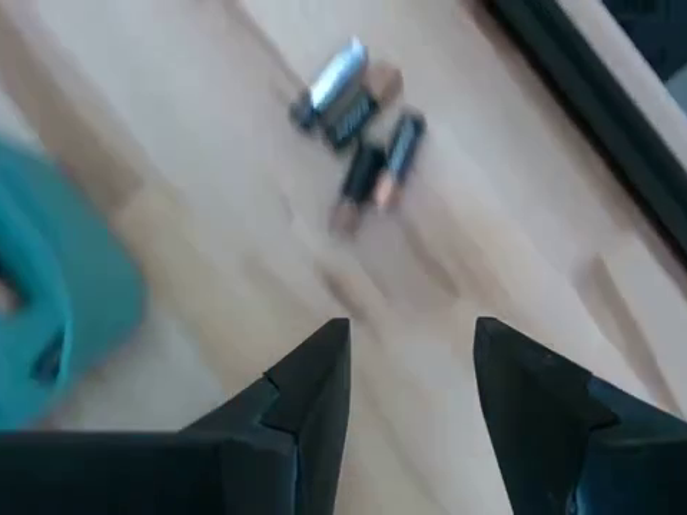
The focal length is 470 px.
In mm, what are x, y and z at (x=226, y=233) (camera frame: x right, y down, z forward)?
(-61, -12, 247)

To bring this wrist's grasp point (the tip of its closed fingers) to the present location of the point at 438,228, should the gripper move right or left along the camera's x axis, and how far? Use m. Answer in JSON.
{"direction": "right", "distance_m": 0.033}

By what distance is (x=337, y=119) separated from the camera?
0.750 ft

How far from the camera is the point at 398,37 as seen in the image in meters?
0.23

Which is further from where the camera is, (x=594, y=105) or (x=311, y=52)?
(x=311, y=52)

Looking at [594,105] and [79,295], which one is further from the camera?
[594,105]

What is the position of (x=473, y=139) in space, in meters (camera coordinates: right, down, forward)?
(0.065, -0.059, 0.230)

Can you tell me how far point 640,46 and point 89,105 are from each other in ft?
0.93

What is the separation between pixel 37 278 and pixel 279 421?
0.819 feet

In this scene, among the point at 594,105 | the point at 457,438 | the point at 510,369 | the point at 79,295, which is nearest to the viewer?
the point at 510,369

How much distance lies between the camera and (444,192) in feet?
0.77

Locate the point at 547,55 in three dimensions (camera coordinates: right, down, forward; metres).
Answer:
(0.097, -0.096, 0.215)

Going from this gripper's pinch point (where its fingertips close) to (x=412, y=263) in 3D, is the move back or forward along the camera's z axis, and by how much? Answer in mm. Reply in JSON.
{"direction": "forward", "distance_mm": 128}

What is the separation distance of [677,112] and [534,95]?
0.07m

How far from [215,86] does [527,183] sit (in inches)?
6.60

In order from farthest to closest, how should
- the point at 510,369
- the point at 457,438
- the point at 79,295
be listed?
the point at 457,438 > the point at 79,295 > the point at 510,369

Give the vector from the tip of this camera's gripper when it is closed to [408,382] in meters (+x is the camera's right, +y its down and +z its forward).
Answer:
(0.019, 0.046, 0.131)

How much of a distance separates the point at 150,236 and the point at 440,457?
0.630 ft

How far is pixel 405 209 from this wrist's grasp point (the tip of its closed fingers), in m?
0.14

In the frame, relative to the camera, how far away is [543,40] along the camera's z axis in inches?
8.43

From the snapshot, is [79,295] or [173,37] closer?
[79,295]

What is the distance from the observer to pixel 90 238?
0.22 meters

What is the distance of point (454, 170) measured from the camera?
0.23 m

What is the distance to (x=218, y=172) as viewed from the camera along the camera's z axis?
24.7 centimetres

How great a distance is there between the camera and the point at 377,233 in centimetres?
23.8

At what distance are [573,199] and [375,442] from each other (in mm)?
160

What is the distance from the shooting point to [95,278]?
7.95 inches
